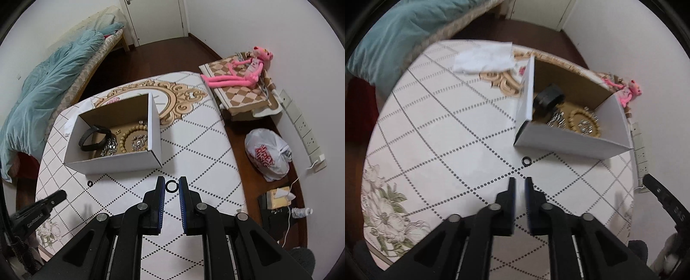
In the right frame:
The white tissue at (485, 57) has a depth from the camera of 0.224m.
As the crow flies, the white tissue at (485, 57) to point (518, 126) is 0.188m.
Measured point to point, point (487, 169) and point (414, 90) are 0.201m apart.
